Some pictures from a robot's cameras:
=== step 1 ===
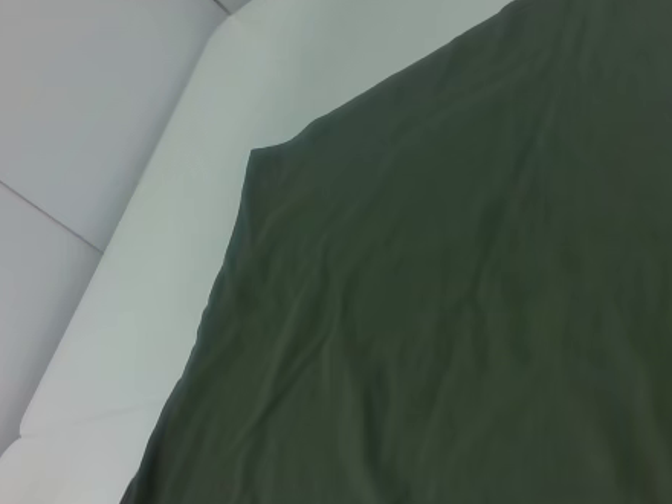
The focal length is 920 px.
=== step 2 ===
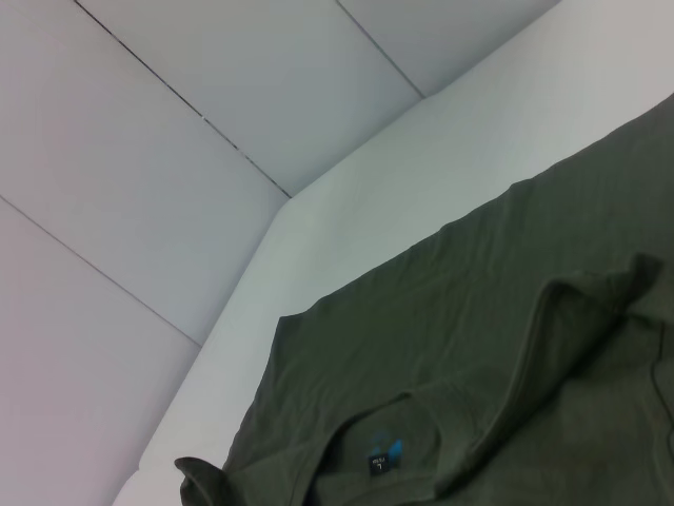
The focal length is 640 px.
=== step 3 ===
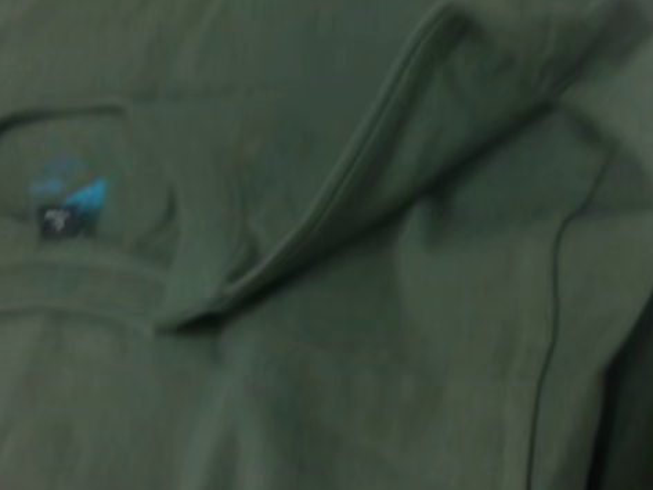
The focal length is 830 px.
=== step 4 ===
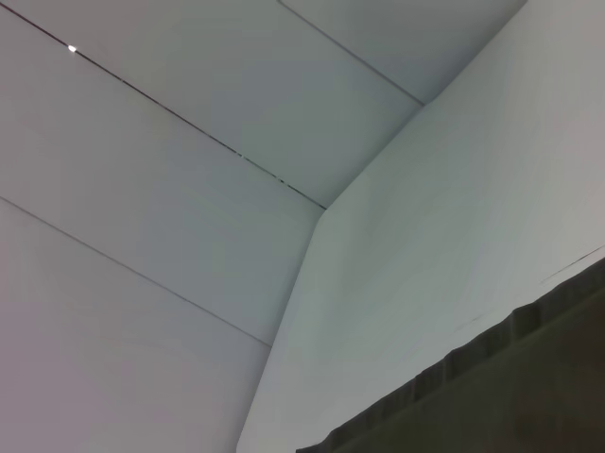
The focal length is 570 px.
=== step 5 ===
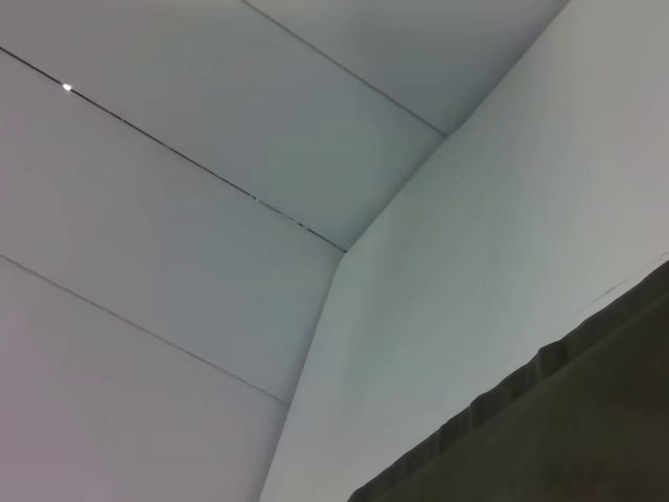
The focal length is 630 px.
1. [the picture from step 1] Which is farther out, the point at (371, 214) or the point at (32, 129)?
the point at (32, 129)
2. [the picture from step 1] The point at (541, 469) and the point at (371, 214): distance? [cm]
around 26.7 centimetres
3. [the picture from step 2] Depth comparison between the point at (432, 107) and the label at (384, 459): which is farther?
the point at (432, 107)
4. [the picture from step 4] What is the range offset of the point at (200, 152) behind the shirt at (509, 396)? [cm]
around 81.7 centimetres
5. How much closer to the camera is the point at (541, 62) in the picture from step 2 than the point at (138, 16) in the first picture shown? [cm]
35.0 centimetres
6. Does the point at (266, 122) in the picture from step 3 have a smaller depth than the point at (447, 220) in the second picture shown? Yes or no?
yes
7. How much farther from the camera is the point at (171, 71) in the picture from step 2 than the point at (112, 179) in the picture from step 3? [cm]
79.3 centimetres
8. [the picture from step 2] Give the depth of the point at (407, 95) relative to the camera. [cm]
around 103.2 centimetres
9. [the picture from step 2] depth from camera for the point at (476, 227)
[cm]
around 60.5 centimetres
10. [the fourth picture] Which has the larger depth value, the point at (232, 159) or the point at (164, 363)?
the point at (232, 159)
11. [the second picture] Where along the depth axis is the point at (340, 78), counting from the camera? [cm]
around 104.8 centimetres
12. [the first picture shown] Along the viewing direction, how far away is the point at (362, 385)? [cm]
around 51.6 centimetres
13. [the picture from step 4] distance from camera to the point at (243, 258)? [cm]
around 117.7 centimetres
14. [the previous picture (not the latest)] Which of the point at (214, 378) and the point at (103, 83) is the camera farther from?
the point at (103, 83)
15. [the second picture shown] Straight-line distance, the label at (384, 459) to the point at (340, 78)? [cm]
around 72.8 centimetres
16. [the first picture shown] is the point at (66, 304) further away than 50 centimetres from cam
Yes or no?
yes
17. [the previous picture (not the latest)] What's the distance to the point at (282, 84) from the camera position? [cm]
around 111.6 centimetres
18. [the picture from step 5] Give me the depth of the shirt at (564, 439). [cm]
around 41.7 centimetres
